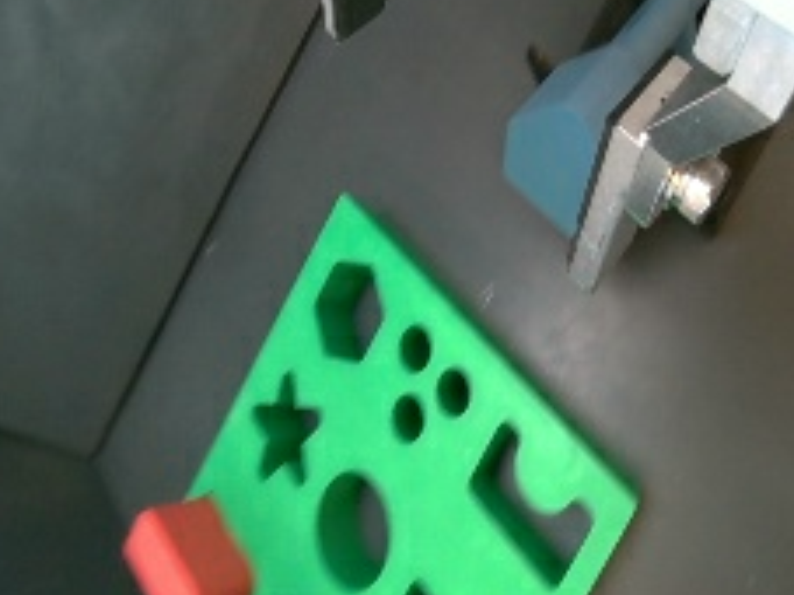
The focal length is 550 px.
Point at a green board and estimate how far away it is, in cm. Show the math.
Pixel: (393, 481)
Edge pixels: (238, 395), (596, 579)
Size in pixels = √((596 - 238)² + (579 - 395)²) = 403 px
Physical size ≈ 24.6 cm
Depth = focal length · physical size / size in pixels = 550 · 24.6 / 403 = 33.6 cm
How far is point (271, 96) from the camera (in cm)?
46.9
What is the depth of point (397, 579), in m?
0.320
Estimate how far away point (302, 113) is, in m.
0.463
